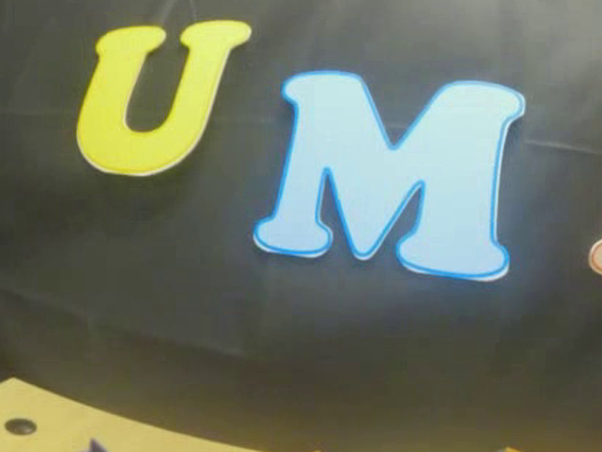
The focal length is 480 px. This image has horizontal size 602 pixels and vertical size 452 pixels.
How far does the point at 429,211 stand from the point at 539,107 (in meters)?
0.241

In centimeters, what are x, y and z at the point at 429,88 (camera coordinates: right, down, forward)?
(17.5, -22.6, 61.8)

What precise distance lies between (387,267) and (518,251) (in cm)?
18.1

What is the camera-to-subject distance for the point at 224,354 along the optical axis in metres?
0.652

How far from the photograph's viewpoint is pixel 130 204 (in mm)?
705

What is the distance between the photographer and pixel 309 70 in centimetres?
66.6

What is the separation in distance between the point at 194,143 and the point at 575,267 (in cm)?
59.5

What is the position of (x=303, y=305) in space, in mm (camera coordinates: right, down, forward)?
(2, 123, 631)

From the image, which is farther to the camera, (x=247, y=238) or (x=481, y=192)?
(x=247, y=238)

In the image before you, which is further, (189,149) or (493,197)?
(189,149)

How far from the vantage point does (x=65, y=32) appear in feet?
2.615

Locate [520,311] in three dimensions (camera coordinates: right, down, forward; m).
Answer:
(0.295, 0.132, 0.567)

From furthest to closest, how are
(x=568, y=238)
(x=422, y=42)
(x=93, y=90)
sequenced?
(x=93, y=90), (x=422, y=42), (x=568, y=238)

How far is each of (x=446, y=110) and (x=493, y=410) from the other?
49.7 centimetres

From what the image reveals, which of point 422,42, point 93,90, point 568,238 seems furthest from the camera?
point 93,90

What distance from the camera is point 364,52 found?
2.132ft

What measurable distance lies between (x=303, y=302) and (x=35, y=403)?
53.3 cm

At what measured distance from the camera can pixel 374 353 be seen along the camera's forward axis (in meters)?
0.609

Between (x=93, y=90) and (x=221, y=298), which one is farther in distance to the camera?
(x=93, y=90)

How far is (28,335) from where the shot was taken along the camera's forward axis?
737 millimetres

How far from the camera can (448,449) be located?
23.41 inches

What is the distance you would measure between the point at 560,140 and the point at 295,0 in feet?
1.619

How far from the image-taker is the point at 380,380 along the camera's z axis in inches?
23.99
